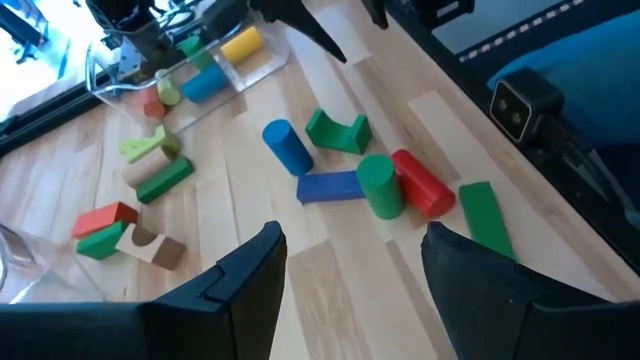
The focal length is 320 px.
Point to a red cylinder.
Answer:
(422, 185)

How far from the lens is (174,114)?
487 millimetres

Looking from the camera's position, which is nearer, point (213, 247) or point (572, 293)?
point (572, 293)

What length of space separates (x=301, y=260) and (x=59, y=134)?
0.561m

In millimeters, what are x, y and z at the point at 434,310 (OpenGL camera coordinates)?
(82, -94, -237)

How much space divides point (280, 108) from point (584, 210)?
1.073ft

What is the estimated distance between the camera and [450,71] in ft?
1.154

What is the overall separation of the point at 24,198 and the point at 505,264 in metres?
0.667

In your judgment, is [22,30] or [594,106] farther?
[22,30]

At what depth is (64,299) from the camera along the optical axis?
0.364 metres

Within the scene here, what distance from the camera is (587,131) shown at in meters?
0.574

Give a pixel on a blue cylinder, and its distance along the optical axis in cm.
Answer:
[288,146], 30.7 cm

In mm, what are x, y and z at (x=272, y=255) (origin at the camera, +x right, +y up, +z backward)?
(-13, -19, -83)

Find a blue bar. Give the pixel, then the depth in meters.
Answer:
[330,187], 0.308 meters

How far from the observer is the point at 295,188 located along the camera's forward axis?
340mm

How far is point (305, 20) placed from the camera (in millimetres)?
248

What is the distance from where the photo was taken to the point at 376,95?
37.1 cm

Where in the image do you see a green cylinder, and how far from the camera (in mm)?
(380, 187), 242 mm

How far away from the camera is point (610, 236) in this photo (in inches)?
8.83

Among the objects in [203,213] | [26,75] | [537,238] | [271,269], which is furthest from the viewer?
[26,75]

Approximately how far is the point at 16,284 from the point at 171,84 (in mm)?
327
